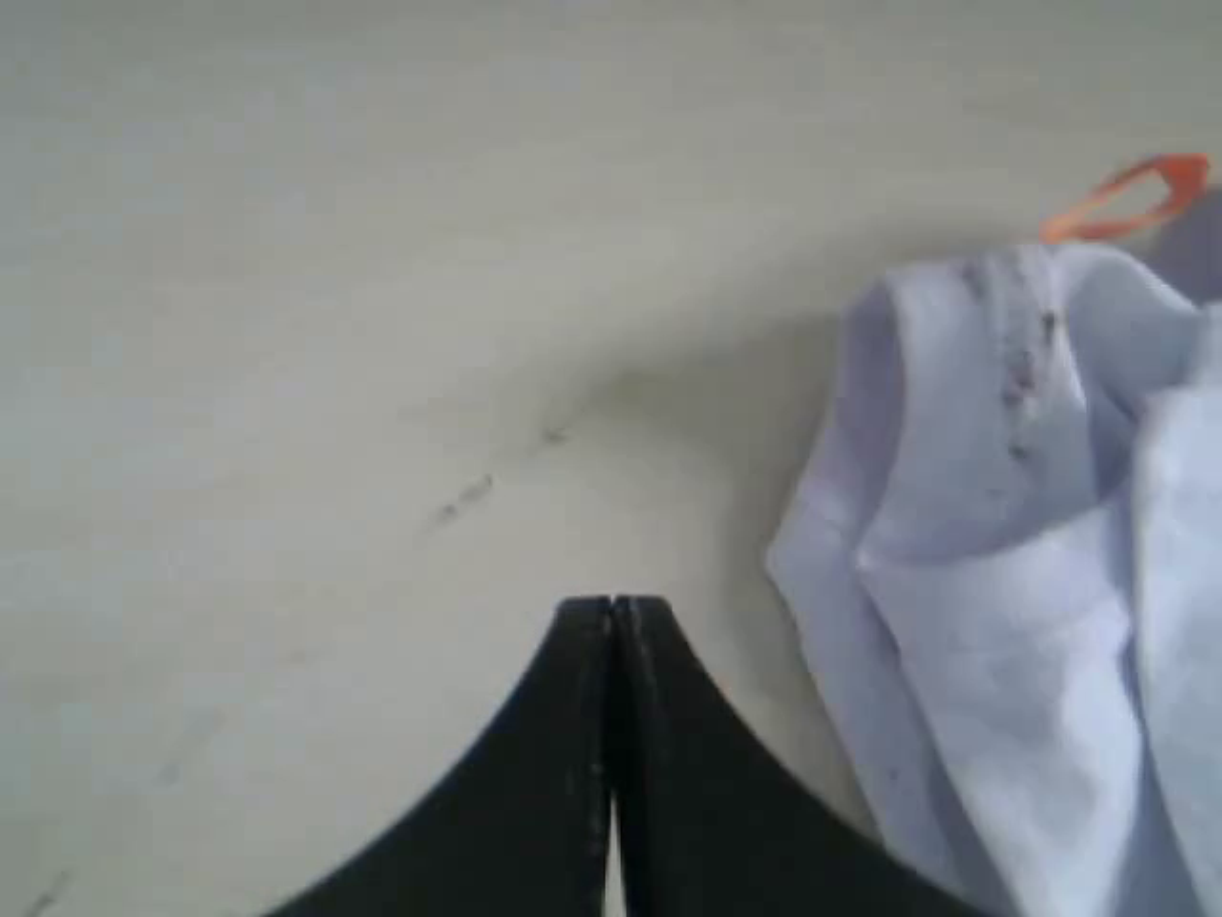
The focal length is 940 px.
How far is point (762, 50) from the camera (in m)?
0.255
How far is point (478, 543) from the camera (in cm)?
21.1
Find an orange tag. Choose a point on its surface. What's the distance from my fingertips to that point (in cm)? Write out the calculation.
Where the fingertips would meet: at (620, 667), depth ≈ 12.0 cm
Orange tag: at (1186, 170), depth ≈ 23.3 cm
Ahead = object depth - fingertip depth = 23.3 - 12.0 = 11.3 cm
Right of the fingertips ≈ 14.1 cm
Down from the fingertips ≈ -9.2 cm
Total distance = √(ahead² + right² + down²) = √(11.3² + 14.1² + (-9.2)²) = 20.3 cm
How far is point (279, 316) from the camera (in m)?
0.234
